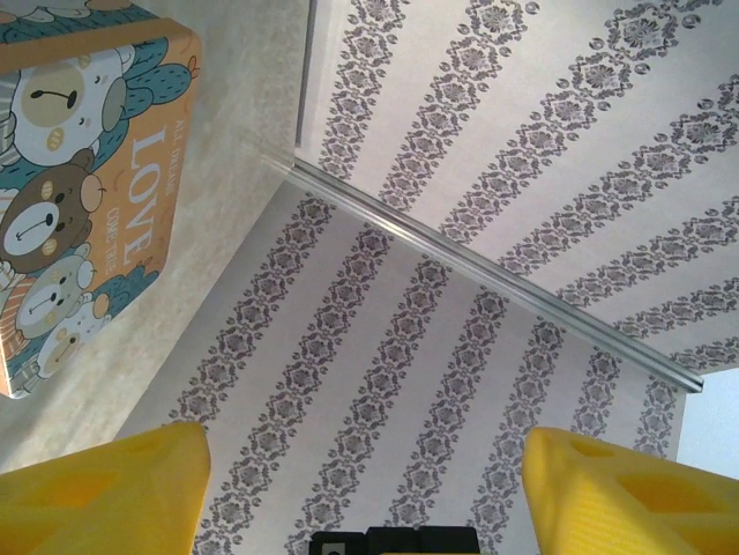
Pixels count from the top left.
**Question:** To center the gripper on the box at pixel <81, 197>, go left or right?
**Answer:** Left.

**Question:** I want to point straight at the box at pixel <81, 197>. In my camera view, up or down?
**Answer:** Up.

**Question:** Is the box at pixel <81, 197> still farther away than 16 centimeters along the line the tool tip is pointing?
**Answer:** No.

